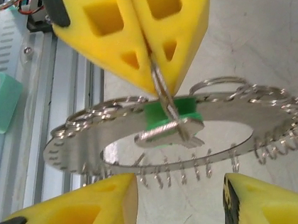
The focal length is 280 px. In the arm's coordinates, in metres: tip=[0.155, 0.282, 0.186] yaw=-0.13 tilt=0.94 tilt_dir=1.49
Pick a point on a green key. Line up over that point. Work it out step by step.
Green key: pixel (167, 117)
Going straight down, the gripper lands at: (193, 211)
Offset right in the picture: about -0.004 m
Offset up in the picture: about 0.022 m
Picture right, in the arm's axes = (cos(yaw), sin(yaw)) = (cos(-0.13), sin(-0.13)) = (0.992, -0.130)
Picture up, in the arm's axes = (-sin(yaw), cos(yaw)) = (0.130, 0.992)
Move = offset right * picture right + offset up * picture up = -0.004 * (0.992, -0.130) + 0.022 * (0.130, 0.992) = (-0.001, 0.022) m
New position = tip + move = (0.155, 0.282) + (-0.001, 0.022) = (0.154, 0.304) m
Length of the move = sqrt((-0.001)^2 + 0.022^2) = 0.022 m
Already lined up (within 0.02 m)? 0.022 >= 0.02, so no
